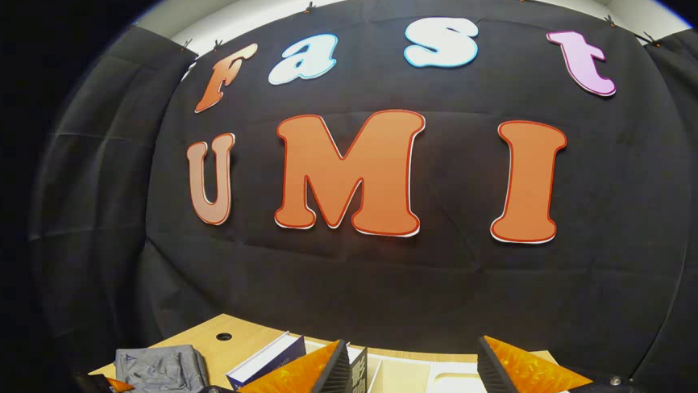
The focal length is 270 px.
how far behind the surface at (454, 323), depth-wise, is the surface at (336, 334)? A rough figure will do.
0.12 m

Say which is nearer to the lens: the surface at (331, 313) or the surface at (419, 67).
the surface at (419, 67)

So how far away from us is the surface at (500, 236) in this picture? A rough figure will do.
0.49 m

